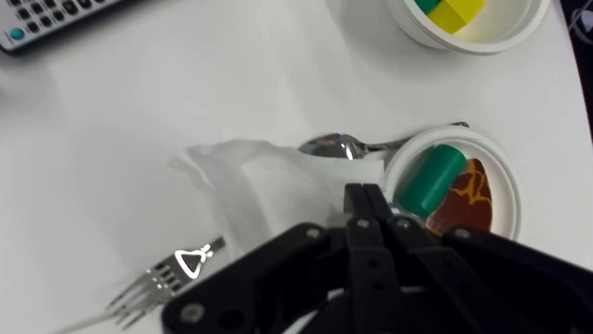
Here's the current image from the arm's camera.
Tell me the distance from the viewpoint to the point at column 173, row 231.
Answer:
10.7 in
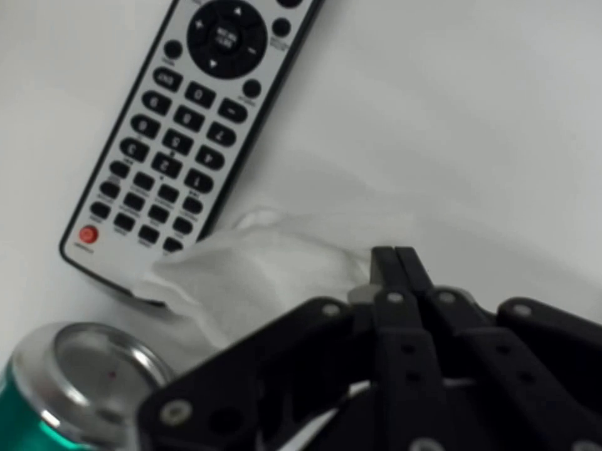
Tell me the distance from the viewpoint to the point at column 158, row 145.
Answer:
6.9 in
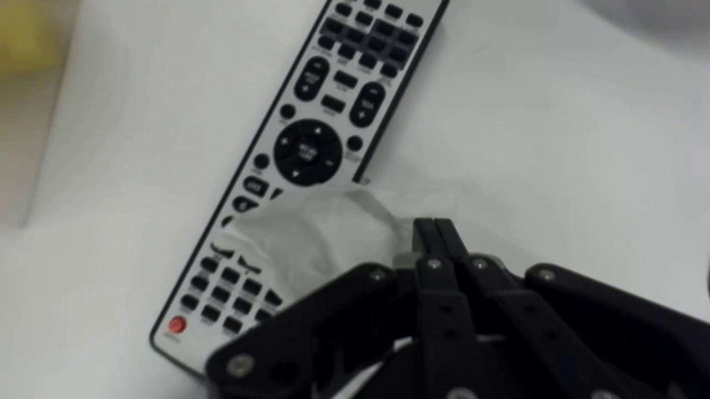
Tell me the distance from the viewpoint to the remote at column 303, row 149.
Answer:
6.9 in
